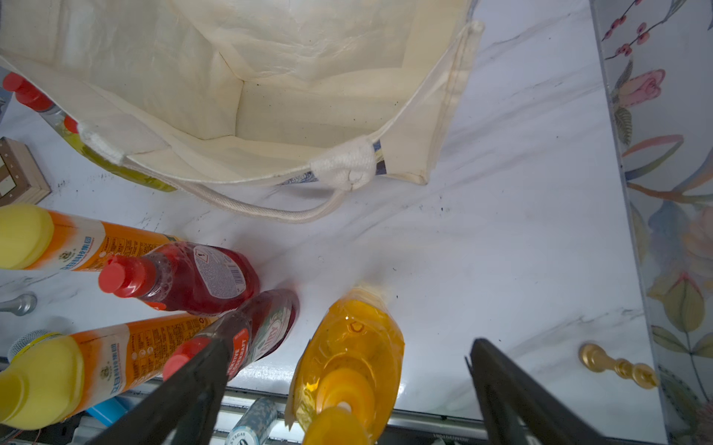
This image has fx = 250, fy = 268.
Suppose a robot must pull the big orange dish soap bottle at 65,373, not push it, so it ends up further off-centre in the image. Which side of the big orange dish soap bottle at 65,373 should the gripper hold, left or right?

left

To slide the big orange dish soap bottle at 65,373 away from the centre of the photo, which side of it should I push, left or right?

right

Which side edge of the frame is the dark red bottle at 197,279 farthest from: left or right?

right

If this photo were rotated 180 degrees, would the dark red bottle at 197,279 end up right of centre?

yes

